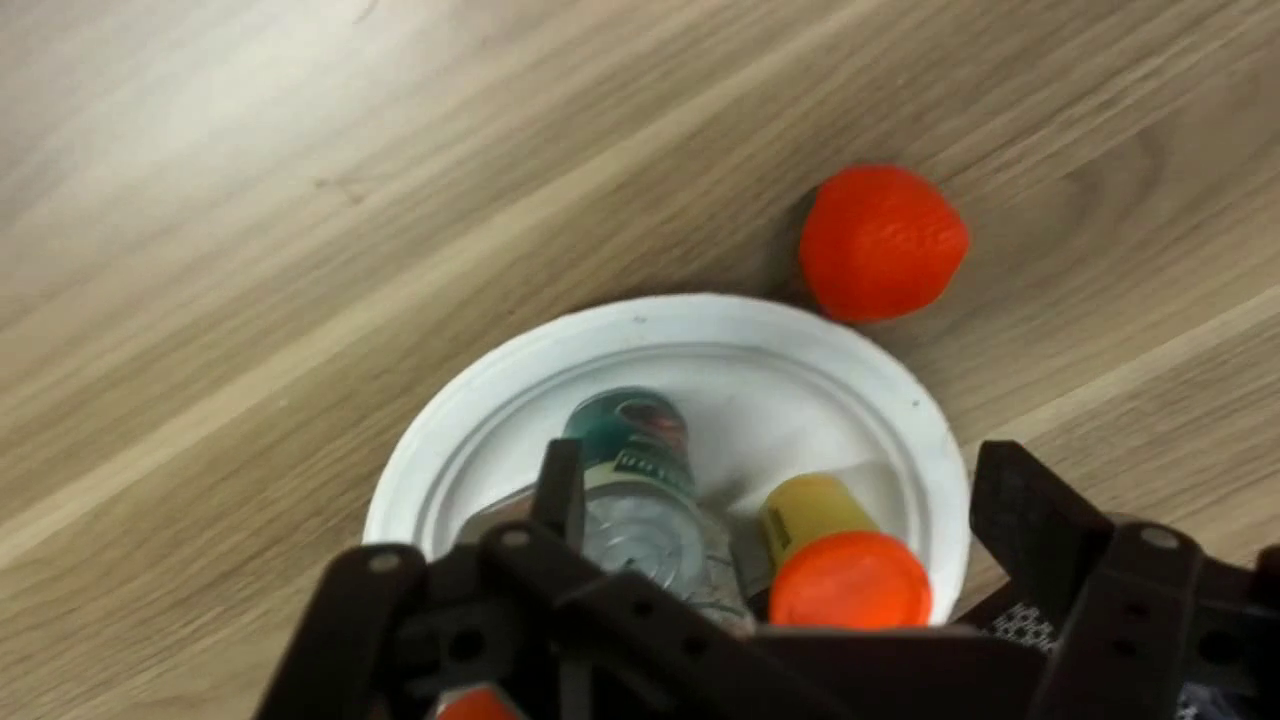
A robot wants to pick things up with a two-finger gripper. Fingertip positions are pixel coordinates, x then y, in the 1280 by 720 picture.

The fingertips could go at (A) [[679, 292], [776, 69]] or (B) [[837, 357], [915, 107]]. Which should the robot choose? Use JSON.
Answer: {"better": "B", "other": "misses"}

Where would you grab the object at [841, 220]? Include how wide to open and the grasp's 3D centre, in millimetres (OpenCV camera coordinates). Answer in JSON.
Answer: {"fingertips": [[789, 325], [933, 141]], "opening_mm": 68, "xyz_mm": [66, -39, 226]}

